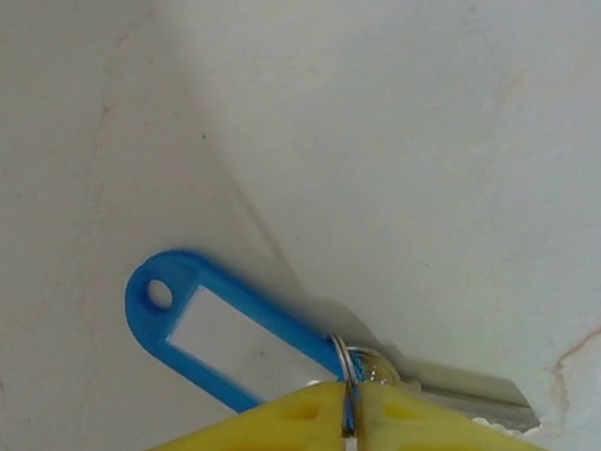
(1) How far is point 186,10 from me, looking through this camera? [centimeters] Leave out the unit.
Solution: 9.5
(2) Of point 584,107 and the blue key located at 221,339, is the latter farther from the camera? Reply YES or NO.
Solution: YES.
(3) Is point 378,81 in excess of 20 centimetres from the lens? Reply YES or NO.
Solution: NO.
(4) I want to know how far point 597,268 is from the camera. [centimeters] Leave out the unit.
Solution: 9.2
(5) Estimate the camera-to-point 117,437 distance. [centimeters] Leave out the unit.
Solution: 11.9
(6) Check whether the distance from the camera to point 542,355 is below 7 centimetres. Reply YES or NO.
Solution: NO.
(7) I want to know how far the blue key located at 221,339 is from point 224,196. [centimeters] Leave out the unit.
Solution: 2.7
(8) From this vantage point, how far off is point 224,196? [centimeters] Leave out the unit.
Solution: 10.2
